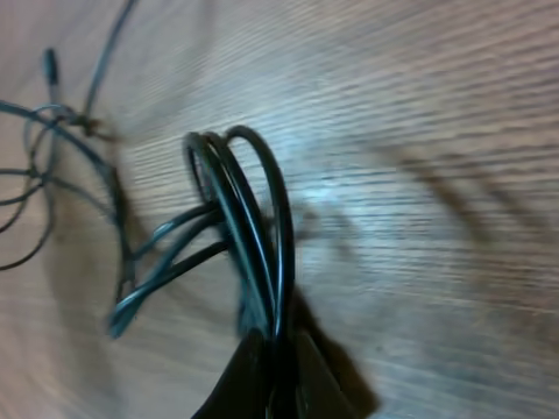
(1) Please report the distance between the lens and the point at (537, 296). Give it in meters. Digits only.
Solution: 0.095
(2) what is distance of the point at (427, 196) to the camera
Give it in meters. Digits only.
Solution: 0.113
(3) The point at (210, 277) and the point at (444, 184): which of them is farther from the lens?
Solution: point at (210, 277)
